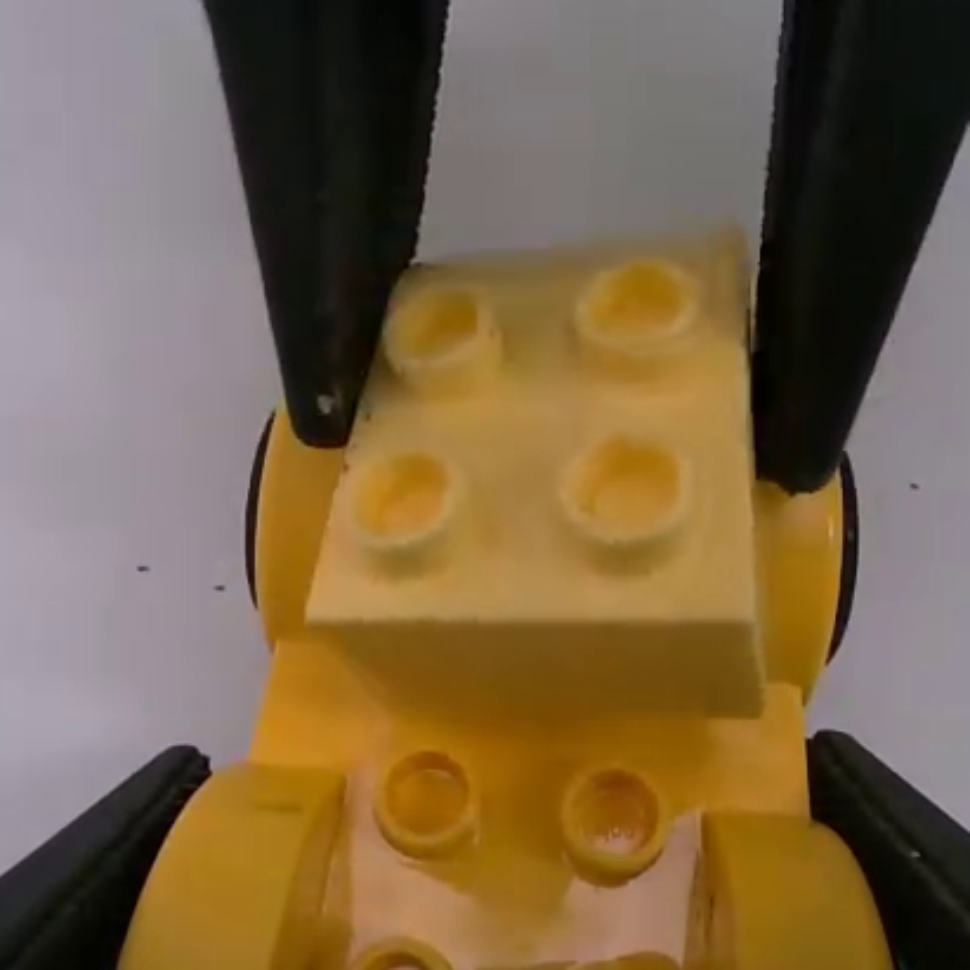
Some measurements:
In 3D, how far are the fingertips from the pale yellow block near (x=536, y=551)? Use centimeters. ~3.9 cm
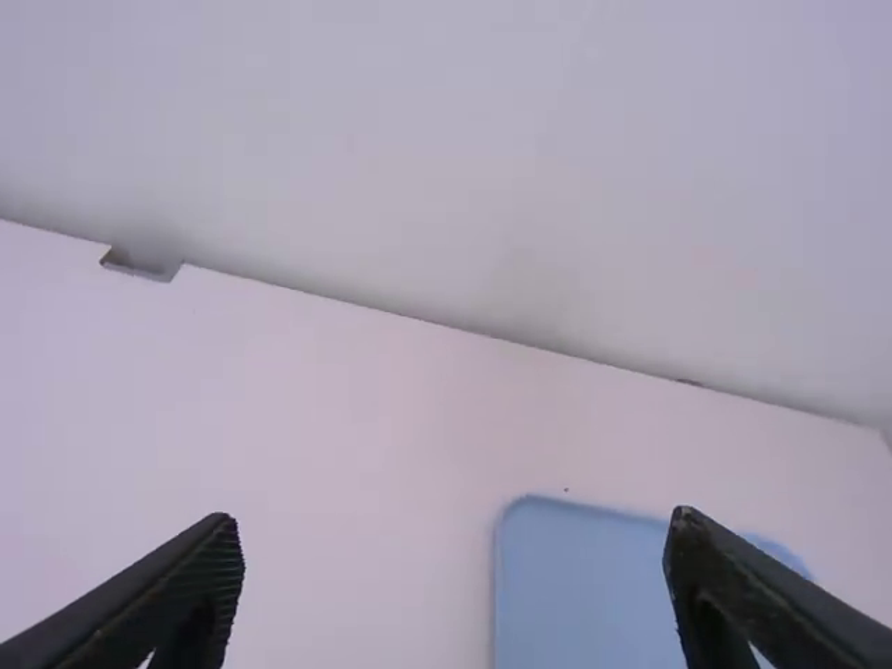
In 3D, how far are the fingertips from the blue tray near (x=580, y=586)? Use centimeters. ~34.3 cm
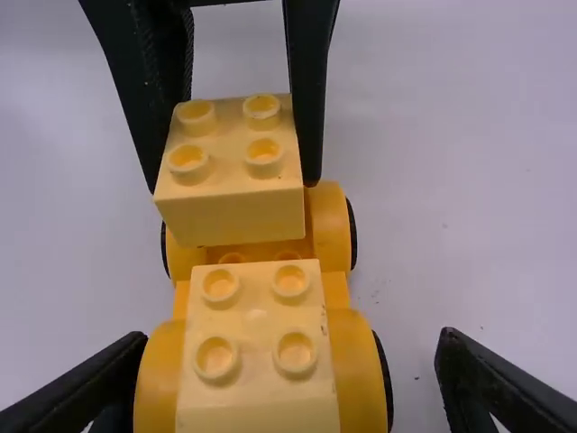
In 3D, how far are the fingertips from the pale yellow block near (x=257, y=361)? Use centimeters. ~2.2 cm
